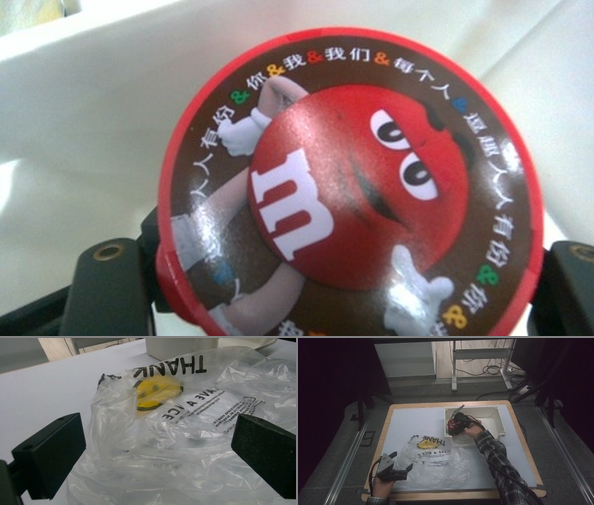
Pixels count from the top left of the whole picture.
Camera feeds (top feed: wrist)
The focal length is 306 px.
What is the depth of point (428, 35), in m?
0.11
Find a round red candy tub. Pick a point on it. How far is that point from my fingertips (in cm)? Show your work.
Where the fingertips would meet: at (320, 185), depth ≈ 11.2 cm
Round red candy tub: at (350, 185), depth ≈ 4.7 cm
Forward = object depth - fingertip depth = 4.7 - 11.2 = -6.5 cm
Right of the fingertips ≈ 0.0 cm
Down from the fingertips ≈ -0.4 cm
Total distance = sqrt(forward^2 + right^2 + down^2) = sqrt((-6.5)^2 + 0.0^2 + (-0.4)^2) = 6.5 cm
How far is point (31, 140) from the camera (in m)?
0.07
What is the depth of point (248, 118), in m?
0.05
